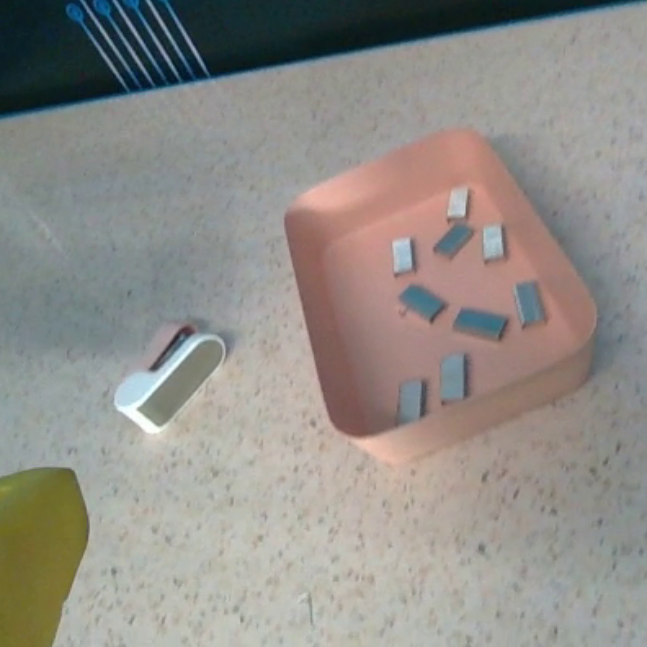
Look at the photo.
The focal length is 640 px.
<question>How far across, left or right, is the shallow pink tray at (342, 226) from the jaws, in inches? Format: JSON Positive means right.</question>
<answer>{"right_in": -1.3}</answer>
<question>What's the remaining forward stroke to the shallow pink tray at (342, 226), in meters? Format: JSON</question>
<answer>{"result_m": 0.317}</answer>
